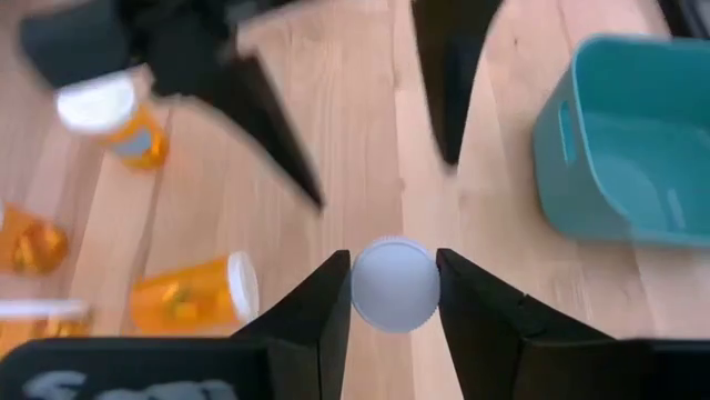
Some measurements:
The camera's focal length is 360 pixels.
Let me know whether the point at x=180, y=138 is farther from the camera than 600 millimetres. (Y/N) N
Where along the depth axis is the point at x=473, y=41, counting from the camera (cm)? 12.5 centimetres
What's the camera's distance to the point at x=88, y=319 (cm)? 23.7 centimetres
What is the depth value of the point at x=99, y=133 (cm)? 22.3 centimetres
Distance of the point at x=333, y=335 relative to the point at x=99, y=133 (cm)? 22.8 centimetres
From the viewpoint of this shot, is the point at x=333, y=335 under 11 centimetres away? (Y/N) Y
